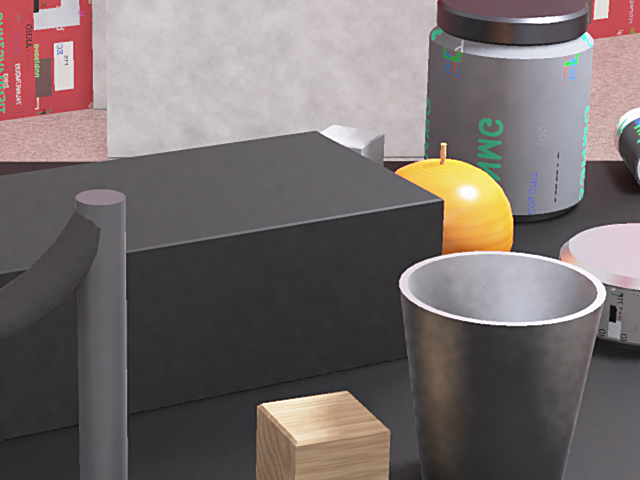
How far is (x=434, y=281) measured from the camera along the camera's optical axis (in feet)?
2.835

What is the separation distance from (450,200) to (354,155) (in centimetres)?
5.0

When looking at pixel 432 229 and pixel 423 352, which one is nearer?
pixel 423 352

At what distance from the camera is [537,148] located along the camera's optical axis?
114.1 centimetres

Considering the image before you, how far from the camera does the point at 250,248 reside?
3.016 ft

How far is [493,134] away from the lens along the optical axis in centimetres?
113.8

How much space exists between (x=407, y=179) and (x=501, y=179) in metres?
0.128

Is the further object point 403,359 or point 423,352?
point 403,359

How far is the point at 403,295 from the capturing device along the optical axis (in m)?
0.828

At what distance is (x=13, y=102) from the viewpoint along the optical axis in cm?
427.8

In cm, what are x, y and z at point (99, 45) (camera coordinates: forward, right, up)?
(431.4, -43.7, 38.6)

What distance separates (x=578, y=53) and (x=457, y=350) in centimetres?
36.4

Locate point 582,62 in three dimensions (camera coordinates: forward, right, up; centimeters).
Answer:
(114.2, 13.8, 9.3)

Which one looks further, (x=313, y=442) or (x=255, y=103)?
(x=255, y=103)

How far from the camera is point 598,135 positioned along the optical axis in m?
4.278

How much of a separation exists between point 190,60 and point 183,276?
312.8 cm

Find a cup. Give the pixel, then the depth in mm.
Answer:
(498, 370), 809 mm

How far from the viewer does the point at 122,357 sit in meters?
0.610
